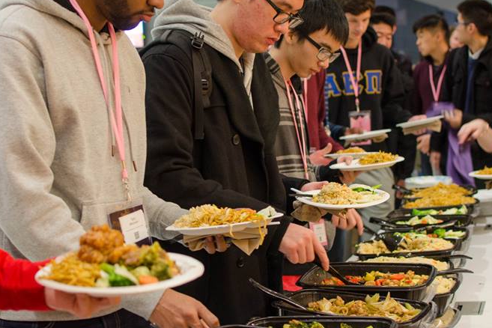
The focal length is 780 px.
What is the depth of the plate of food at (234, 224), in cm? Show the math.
Edge pixels: (179, 218), (279, 217)
Actual span ≈ 22.6 cm
Span in the image = sqrt((279 - 179)^2 + (218 - 217)^2) = 100 px
Depth = focal length * actual span / span in the image = 780 * 22.6 / 100 = 176.3 cm
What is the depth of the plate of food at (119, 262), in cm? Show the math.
Edge pixels: (50, 261), (194, 280)
Actual span ≈ 21.4 cm
Span in the image = sqrt((194 - 50)^2 + (280 - 261)^2) = 145 px
Depth = focal length * actual span / span in the image = 780 * 21.4 / 145 = 115.1 cm
